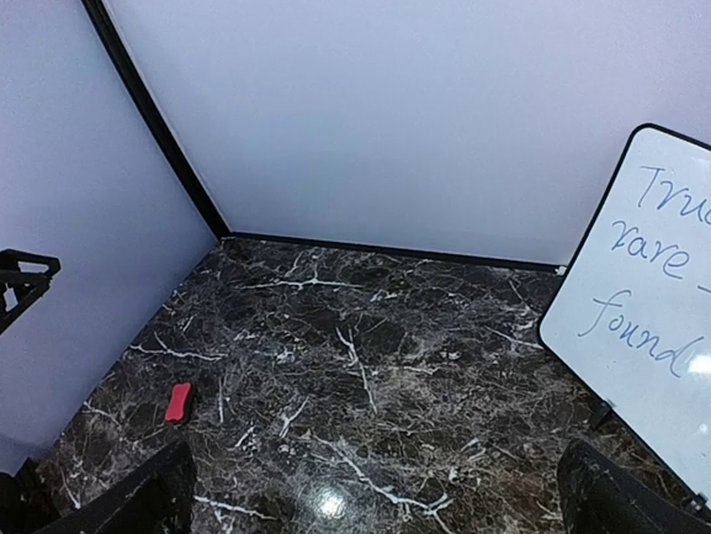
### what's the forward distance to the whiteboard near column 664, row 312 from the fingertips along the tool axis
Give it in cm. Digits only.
23.6

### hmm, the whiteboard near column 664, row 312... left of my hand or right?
right

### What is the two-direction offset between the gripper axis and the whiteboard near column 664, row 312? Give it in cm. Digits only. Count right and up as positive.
(29.2, -11.9)

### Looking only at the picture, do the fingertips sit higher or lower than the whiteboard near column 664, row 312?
lower

